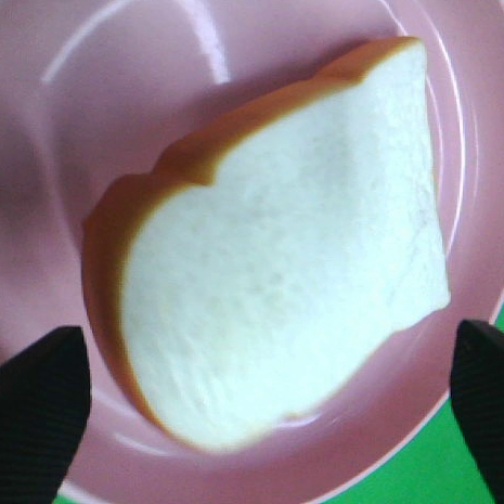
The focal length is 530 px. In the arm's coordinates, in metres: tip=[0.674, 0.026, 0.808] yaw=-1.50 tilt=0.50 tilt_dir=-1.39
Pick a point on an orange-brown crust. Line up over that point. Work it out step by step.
Orange-brown crust: at (189, 163)
Going straight down, the gripper lands at: (221, 311)
Error right in the image ≈ -0.004 m
Error up in the image ≈ 0.039 m
Image right, in the arm's axes = (cos(yaw), sin(yaw)) = (cos(-1.50), sin(-1.50)) = (0.071, -0.997)
Image up, in the arm's axes = (-sin(yaw), cos(yaw)) = (0.997, 0.071)
Move = error right * image right + error up * image up = -0.004 * (0.071, -0.997) + 0.039 * (0.997, 0.071) = (0.039, 0.007) m
Goal = tip + move = (0.674, 0.026) + (0.039, 0.007) = (0.713, 0.033) m
Distance to move = sqrt(0.039^2 + 0.007^2) = 0.040 m
Lined up already (within 0.02 m)? 0.040 >= 0.02, so no
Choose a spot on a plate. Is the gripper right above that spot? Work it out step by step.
Plate: at (68, 84)
Going straight down, the gripper lands at: (221, 311)
Error right in the image ≈ -0.028 m
Error up in the image ≈ 0.057 m
Image right, in the arm's axes = (cos(yaw), sin(yaw)) = (cos(-1.50), sin(-1.50)) = (0.071, -0.997)
Image up, in the arm's axes = (-sin(yaw), cos(yaw)) = (0.997, 0.071)
Move = error right * image right + error up * image up = -0.028 * (0.071, -0.997) + 0.057 * (0.997, 0.071) = (0.055, 0.032) m
Goal = tip + move = (0.674, 0.026) + (0.055, 0.032) = (0.729, 0.058) m
Distance to move = sqrt(0.055^2 + 0.032^2) = 0.064 m
Lined up (within 0.02 m)? 0.064 >= 0.02, so no
